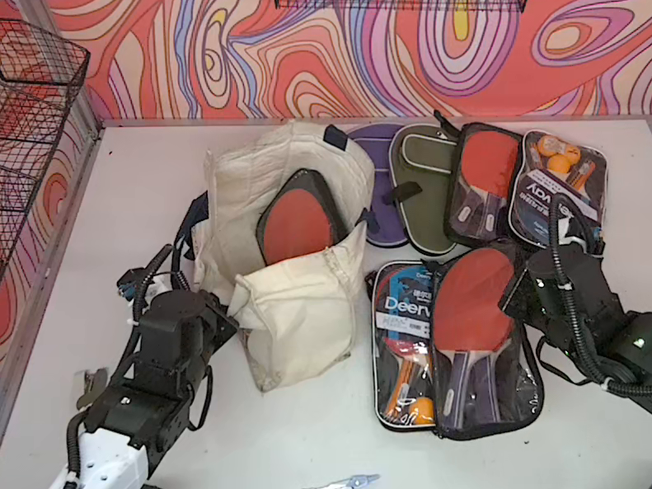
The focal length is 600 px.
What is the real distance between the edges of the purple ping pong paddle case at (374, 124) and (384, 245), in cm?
26.8
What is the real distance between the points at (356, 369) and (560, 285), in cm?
41.2
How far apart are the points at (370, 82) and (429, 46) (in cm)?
13.8
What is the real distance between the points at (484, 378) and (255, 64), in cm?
70.6
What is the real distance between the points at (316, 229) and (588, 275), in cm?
46.1
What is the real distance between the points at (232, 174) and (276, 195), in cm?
11.6
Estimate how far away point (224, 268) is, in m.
1.010
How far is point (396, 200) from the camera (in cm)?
105.6
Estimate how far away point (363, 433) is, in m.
0.848
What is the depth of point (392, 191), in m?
1.072
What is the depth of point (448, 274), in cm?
93.5
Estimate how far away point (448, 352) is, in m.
0.850
